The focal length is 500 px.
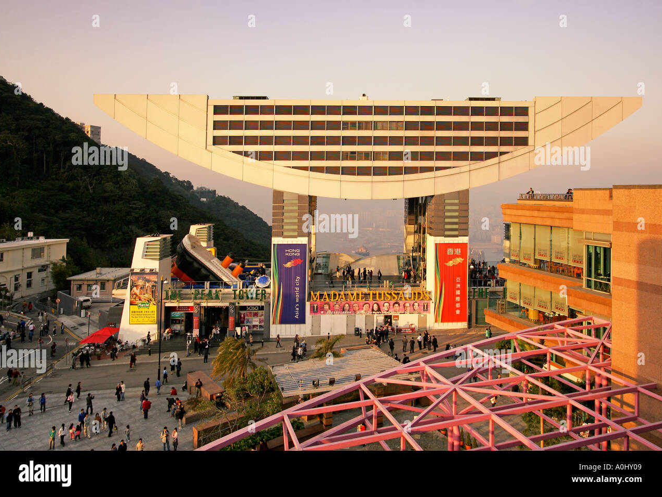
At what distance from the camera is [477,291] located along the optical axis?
44520 millimetres

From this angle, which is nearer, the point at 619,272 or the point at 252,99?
the point at 619,272

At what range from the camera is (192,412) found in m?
25.8

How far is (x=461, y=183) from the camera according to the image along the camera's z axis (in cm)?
4311

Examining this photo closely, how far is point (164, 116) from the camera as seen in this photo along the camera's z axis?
42.3 metres

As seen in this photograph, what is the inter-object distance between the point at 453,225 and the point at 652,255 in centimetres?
3119

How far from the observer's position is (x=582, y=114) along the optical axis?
4291 cm

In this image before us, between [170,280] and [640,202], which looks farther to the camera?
[170,280]

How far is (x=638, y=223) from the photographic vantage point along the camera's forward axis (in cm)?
1261

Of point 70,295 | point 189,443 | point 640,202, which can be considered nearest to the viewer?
point 640,202

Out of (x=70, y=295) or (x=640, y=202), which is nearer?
(x=640, y=202)

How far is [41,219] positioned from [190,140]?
4316cm

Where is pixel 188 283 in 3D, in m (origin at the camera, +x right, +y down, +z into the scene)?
(-13.08, 3.17, 45.92)

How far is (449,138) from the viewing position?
42.8 meters

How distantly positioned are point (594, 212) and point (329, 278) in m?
32.3

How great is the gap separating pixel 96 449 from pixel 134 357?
12681 mm

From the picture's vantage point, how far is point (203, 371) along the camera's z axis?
33.0m

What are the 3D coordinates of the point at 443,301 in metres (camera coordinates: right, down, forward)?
(9.72, 4.56, 43.30)

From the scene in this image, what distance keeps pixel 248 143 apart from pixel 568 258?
27914mm

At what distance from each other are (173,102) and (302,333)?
22414mm

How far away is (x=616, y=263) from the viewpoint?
43.8 feet

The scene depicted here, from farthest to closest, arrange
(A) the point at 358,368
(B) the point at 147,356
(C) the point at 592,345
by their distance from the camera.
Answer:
(B) the point at 147,356, (A) the point at 358,368, (C) the point at 592,345

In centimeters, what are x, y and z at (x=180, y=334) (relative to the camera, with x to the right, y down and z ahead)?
(-1253, 710, 4154)
